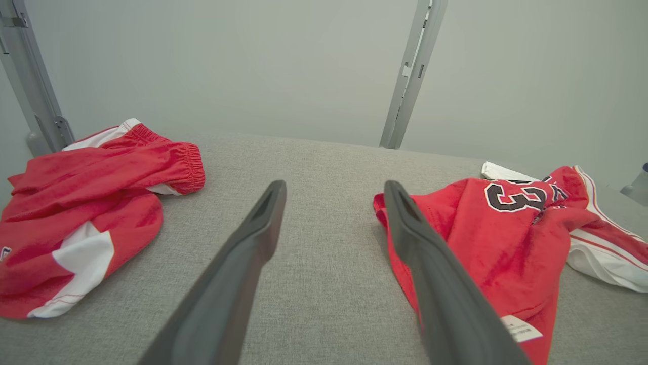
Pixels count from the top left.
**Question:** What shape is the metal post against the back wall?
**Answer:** It's a long, straight, narrow bar that leans slightly.

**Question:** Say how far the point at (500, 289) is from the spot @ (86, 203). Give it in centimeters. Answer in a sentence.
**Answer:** From the point at (500, 289) to the spot @ (86, 203) it is 38.5cm.

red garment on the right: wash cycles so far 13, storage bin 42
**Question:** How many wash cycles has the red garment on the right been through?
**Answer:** It has been through 13 wash cycles.

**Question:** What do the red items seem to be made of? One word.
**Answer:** Fabric

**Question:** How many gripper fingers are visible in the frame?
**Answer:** There are two gripper fingers visible.

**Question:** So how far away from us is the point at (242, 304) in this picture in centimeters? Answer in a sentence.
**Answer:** The range from the camera to the point at (242, 304) is 6.4cm.

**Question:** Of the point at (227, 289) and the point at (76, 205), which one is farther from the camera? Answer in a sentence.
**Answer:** Out of the point at (76, 205) and the point at (227, 289), the one further from the camera is the point at (76, 205).

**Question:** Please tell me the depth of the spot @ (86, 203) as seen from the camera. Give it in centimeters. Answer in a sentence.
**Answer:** In camera coordinates, the spot @ (86, 203) has a depth of 21.5cm.

